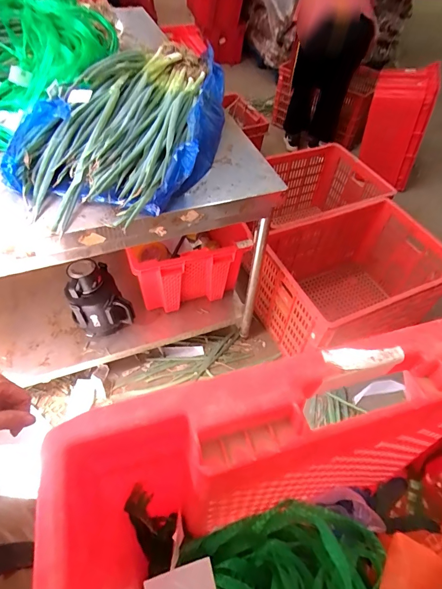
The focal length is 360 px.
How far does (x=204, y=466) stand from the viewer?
0.732 ft

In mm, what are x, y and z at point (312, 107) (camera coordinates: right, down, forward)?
(661, -1352, 2582)

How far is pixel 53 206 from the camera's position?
848mm

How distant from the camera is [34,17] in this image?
3.363ft

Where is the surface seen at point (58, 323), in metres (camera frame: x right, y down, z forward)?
(-0.645, 0.116, 1.422)

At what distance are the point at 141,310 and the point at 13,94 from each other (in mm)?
831

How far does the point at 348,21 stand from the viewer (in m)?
1.846

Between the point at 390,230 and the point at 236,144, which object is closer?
the point at 236,144

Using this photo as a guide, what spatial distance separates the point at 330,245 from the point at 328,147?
58.5cm

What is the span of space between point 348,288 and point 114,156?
1655mm

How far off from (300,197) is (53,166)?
1799mm

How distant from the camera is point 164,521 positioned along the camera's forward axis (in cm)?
38.2

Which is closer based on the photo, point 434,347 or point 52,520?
point 52,520

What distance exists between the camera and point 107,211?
83.7 cm

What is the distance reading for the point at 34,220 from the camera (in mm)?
811

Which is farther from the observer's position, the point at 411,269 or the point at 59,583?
the point at 411,269

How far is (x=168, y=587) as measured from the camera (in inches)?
12.20

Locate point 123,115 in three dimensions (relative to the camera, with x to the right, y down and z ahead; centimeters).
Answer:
(-26.0, -47.9, 96.0)

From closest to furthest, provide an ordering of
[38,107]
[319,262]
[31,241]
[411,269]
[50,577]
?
[50,577] < [31,241] < [38,107] < [411,269] < [319,262]

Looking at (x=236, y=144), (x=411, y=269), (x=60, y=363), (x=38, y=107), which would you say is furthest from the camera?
(x=411, y=269)

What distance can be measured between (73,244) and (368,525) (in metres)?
0.762

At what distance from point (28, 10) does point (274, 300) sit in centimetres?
129.3

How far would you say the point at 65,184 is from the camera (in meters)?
0.864
